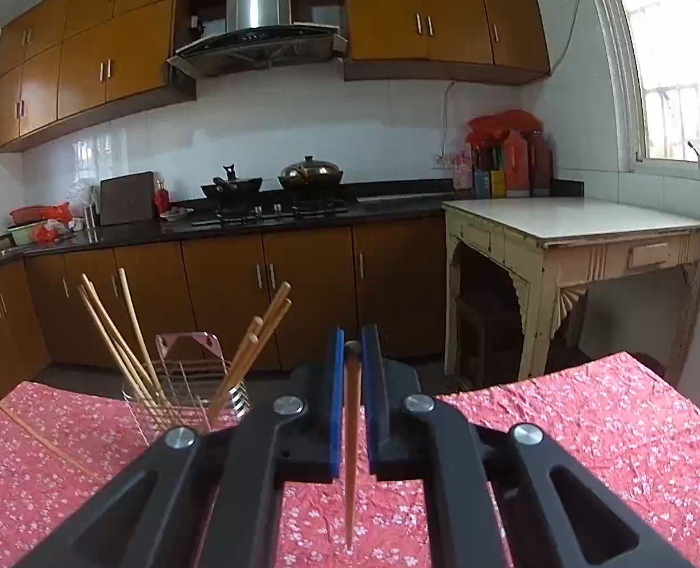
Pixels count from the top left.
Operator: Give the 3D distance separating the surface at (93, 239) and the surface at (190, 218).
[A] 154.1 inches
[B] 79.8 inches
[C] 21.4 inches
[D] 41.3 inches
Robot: [C] 21.4 inches
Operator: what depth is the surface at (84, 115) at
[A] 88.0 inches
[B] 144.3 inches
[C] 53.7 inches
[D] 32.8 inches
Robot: [C] 53.7 inches
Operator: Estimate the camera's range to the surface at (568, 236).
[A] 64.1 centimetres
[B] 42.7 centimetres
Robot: [A] 64.1 centimetres
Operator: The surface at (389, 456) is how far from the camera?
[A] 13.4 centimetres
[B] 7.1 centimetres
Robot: [B] 7.1 centimetres
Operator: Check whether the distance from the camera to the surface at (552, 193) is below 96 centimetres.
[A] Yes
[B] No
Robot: [B] No
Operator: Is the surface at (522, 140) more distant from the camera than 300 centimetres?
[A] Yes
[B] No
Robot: [B] No
